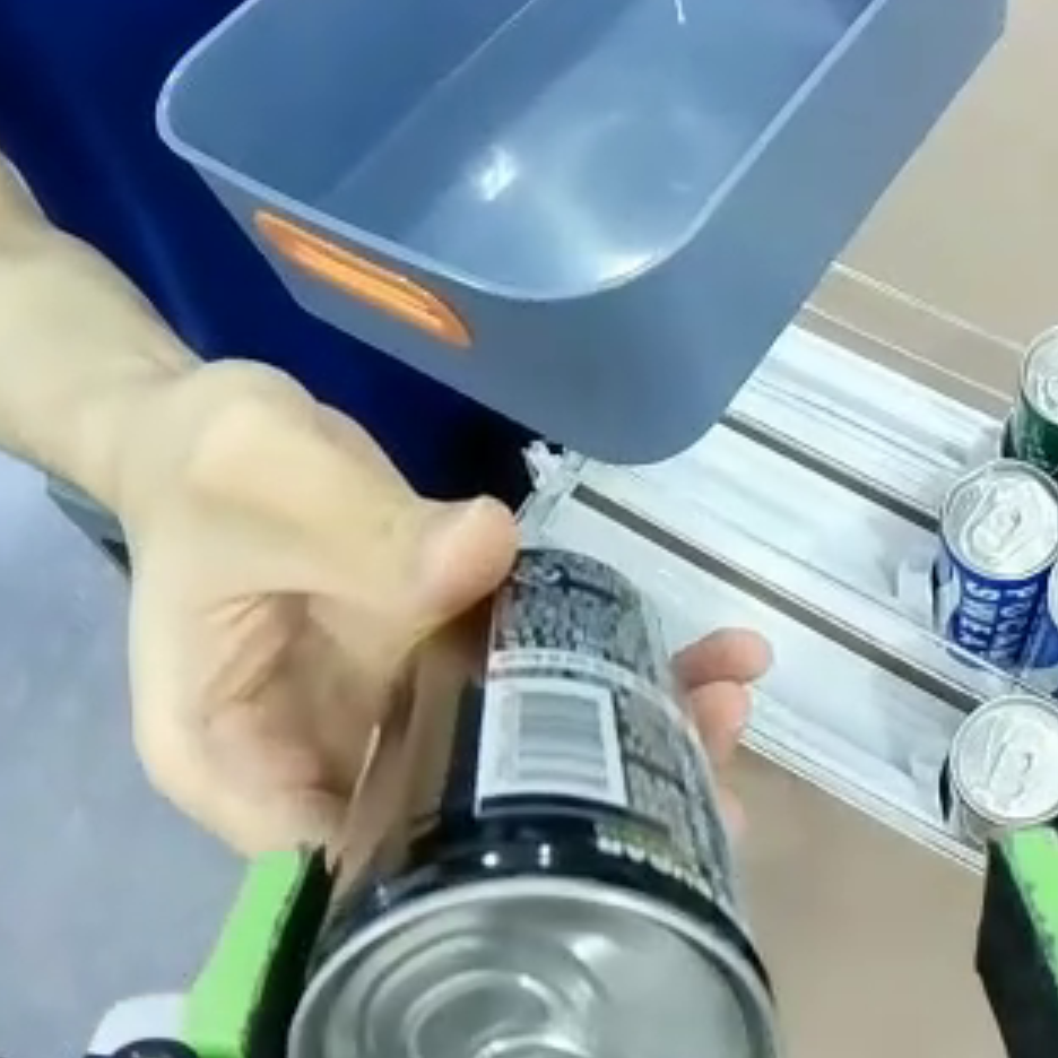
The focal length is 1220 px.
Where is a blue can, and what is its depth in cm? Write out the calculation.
Pixel: (1002, 523)
Endpoints: (945, 540), (1046, 578)
Size in the image = sqrt((1046 - 945)^2 + (578 - 540)^2) = 108 px
True size: about 4.4 cm
Depth = focal length * true size / size in the image = 1220 * 4.4 / 108 = 49.7 cm
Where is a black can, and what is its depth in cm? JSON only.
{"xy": [534, 1039], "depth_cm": 11.0}
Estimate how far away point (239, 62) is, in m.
0.37
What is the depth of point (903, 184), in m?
0.72
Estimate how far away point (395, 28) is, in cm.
42.2
